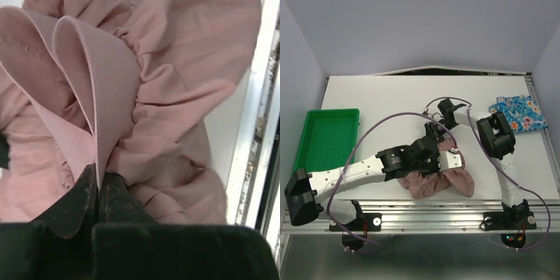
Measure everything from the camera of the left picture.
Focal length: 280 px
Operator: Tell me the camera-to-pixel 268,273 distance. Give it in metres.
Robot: About 0.032 m.
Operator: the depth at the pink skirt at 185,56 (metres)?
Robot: Approximately 0.166 m.
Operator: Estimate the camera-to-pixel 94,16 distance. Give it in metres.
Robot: The depth is 0.181 m.
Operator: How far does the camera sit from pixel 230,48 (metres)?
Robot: 0.162 m from the camera.
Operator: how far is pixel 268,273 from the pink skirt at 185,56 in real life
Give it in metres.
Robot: About 0.148 m.
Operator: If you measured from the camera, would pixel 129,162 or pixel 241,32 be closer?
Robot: Pixel 129,162, I think.
